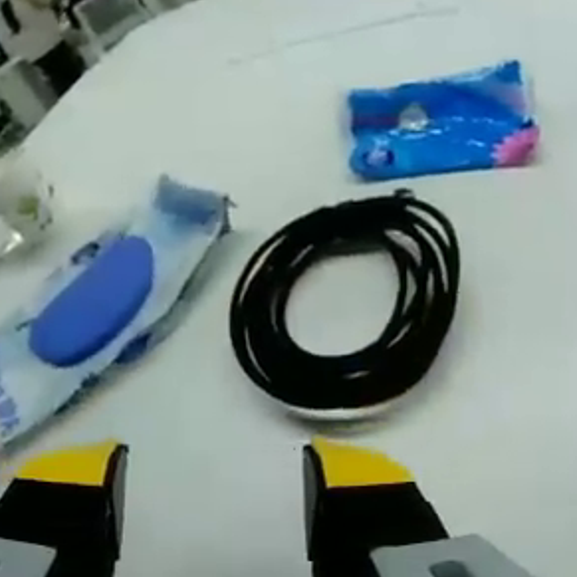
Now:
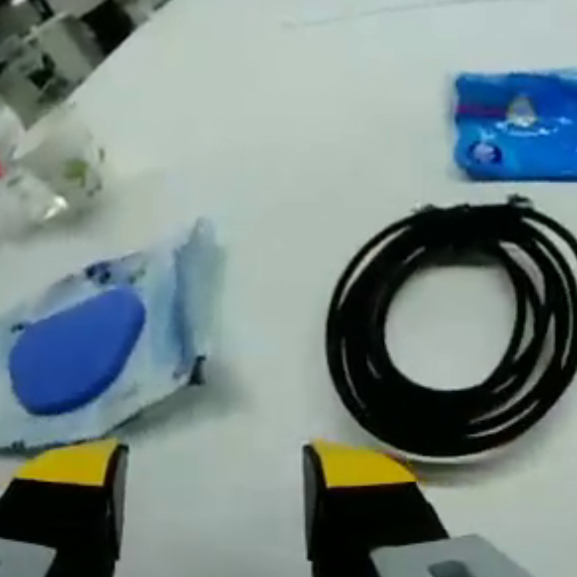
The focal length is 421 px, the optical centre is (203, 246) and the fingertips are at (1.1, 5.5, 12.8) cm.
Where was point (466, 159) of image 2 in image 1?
[361, 164]
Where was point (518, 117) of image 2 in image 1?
[411, 123]
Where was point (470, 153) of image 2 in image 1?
[364, 159]
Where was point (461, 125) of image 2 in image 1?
[357, 136]
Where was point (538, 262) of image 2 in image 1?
[418, 243]
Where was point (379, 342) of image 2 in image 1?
[279, 324]
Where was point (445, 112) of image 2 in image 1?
[339, 126]
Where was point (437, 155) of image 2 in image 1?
[335, 165]
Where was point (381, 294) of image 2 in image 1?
[278, 287]
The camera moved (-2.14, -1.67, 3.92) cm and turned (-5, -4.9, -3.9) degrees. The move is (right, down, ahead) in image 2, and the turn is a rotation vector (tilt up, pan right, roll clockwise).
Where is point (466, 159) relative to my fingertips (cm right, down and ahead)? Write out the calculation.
Match in image 1: (361, 164)
Lens distortion: too large to triangulate
Depth ≈ 19.4 cm
Right of the camera ≈ 14.4 cm
Down from the camera ≈ -4.8 cm
Offset = (right, down, depth) - fingertips = (14.4, -4.8, 19.4) - (1.1, 5.5, 12.8) = (13.3, -10.3, 6.6) cm
Is that point where the fingertips would close? no
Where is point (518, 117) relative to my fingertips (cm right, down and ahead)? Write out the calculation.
Match in image 1: (411, 123)
Lens distortion: too large to triangulate
Depth ≈ 19.0 cm
Right of the camera ≈ 18.7 cm
Down from the camera ≈ -7.7 cm
Offset = (right, down, depth) - fingertips = (18.7, -7.7, 19.0) - (1.1, 5.5, 12.8) = (17.6, -13.2, 6.2) cm
Is that point where the fingertips would close? no
